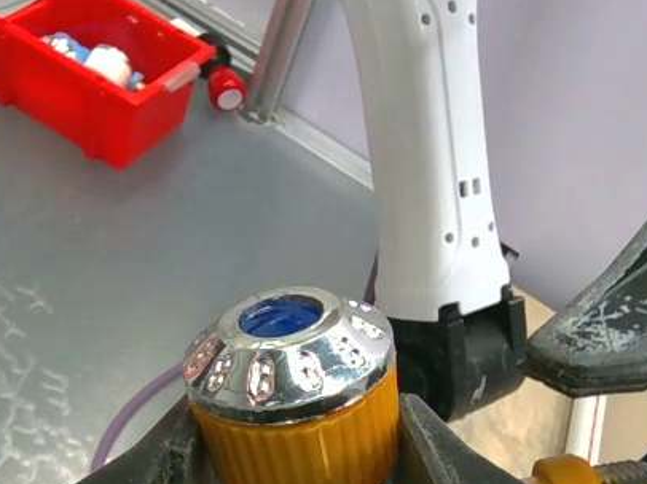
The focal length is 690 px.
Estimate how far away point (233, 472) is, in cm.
12.3
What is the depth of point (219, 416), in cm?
11.8
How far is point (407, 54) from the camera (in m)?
0.34
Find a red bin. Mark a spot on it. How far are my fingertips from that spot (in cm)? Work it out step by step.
Where the fingertips would meet: pixel (303, 408), depth ~ 15.0 cm
Red bin: pixel (107, 118), depth ~ 53.9 cm
Forward = object depth - fingertip depth = 53.9 - 15.0 = 38.9 cm
Right of the fingertips ~ -15.8 cm
Down from the fingertips ~ -18.7 cm
Straight-line distance = sqrt(forward**2 + right**2 + down**2) = sqrt(38.9**2 + (-15.8)**2 + (-18.7)**2) = 46.0 cm
